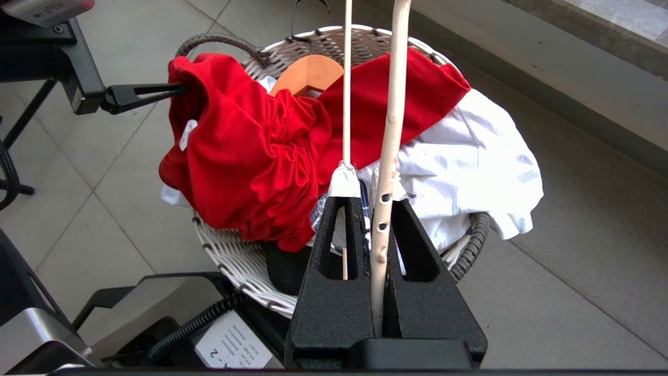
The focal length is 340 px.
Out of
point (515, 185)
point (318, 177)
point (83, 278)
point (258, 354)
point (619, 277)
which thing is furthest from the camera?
point (83, 278)

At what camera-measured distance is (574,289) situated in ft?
1.894

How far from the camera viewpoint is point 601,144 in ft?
1.924

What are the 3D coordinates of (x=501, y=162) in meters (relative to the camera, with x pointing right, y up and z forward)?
(0.146, 0.026, 0.302)

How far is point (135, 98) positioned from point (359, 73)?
20.7cm

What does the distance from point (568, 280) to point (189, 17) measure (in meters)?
1.099

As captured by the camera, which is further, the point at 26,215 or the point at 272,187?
the point at 26,215

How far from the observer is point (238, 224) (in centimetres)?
36.5

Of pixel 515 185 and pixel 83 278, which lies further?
pixel 83 278

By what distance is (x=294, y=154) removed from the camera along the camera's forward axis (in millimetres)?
346

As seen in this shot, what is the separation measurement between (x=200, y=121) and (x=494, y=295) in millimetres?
570

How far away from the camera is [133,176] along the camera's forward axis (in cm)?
95.1

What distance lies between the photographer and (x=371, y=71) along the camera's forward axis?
1.085 feet

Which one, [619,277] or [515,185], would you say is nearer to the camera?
[515,185]

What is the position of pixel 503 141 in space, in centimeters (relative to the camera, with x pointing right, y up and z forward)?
(14.9, 4.5, 30.4)

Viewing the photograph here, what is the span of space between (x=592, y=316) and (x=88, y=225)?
1.239m

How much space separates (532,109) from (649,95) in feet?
0.733

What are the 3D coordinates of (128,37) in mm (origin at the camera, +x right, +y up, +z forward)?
(-640, 472, 1024)

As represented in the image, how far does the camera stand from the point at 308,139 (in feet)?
1.219

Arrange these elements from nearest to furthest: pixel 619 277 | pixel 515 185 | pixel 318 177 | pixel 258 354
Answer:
1. pixel 515 185
2. pixel 318 177
3. pixel 258 354
4. pixel 619 277

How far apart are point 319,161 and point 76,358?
358 mm

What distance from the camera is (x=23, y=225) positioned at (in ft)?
3.558

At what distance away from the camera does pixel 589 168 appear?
590mm
